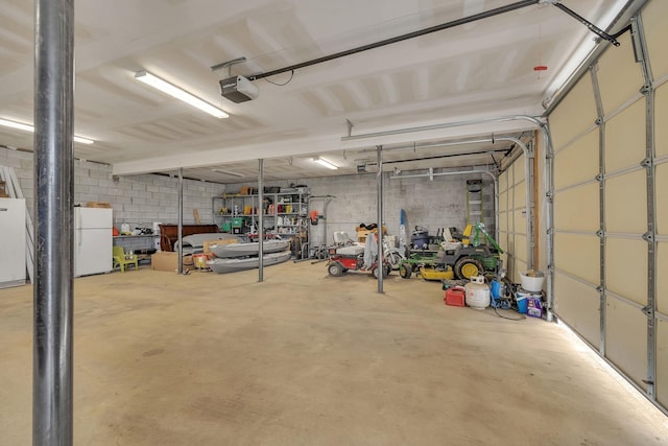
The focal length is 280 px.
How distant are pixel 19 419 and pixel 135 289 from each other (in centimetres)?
410

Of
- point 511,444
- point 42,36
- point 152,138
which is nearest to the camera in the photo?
point 42,36

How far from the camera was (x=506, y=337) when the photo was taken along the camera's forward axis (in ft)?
10.2

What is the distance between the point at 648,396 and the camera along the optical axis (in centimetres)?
192

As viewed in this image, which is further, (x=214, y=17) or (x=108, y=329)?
(x=108, y=329)

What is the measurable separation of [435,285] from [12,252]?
848cm

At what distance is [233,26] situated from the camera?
2496 mm

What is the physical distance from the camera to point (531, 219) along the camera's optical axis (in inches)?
169

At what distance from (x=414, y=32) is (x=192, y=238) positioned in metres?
8.11

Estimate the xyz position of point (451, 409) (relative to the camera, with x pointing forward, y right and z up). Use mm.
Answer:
(1887, 780, -1241)

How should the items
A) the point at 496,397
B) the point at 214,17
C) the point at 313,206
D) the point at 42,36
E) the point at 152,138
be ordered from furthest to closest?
the point at 313,206, the point at 152,138, the point at 214,17, the point at 496,397, the point at 42,36

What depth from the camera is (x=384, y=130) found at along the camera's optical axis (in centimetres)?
520

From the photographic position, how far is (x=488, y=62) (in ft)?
10.0

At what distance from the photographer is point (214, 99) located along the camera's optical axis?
13.2ft

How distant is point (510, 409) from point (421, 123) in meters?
4.19

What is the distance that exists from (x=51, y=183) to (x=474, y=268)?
6.20 metres

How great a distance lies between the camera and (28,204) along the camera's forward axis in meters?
6.61

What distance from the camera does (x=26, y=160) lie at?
6520 mm

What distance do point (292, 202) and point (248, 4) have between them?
7.96 m

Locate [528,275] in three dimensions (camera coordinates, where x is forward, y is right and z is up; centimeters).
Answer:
(389, 266, -71)

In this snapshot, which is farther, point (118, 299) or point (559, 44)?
point (118, 299)

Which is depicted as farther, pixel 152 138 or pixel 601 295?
pixel 152 138

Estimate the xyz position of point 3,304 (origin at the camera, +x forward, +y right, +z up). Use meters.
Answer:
(4.44, -5.16, -1.27)
